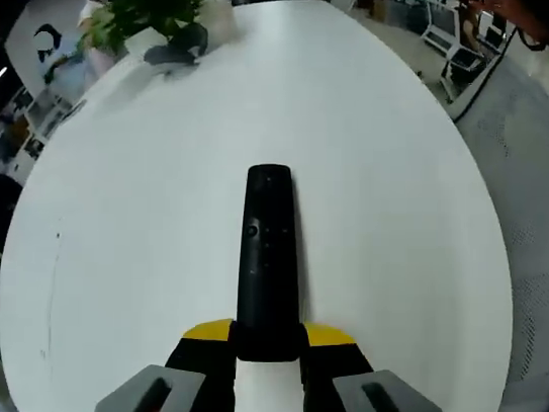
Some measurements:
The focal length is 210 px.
(1) I'm wondering how far the white counter located at (139, 208) is from point (99, 110).
a) 429 mm
b) 118 mm
c) 818 mm
d) 226 mm
Solution: a) 429 mm
(2) I'm wondering how far point (347, 154) is from point (362, 182).
a) 56 mm
b) 35 mm
Solution: b) 35 mm
(3) I'm wondering how far point (364, 343) is from point (122, 306).
a) 214 mm
b) 547 mm
c) 342 mm
d) 876 mm
Solution: a) 214 mm
(4) I'm wondering how far point (370, 190) is from point (286, 385).
a) 172 mm
b) 78 mm
c) 832 mm
d) 378 mm
Solution: a) 172 mm
